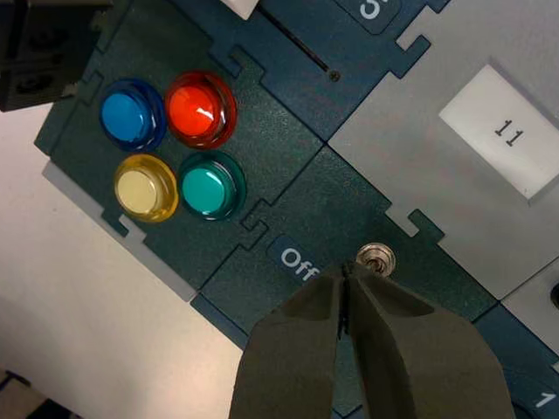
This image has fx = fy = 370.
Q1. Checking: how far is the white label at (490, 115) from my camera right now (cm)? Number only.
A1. 13.5

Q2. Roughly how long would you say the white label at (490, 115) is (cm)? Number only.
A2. 4.7

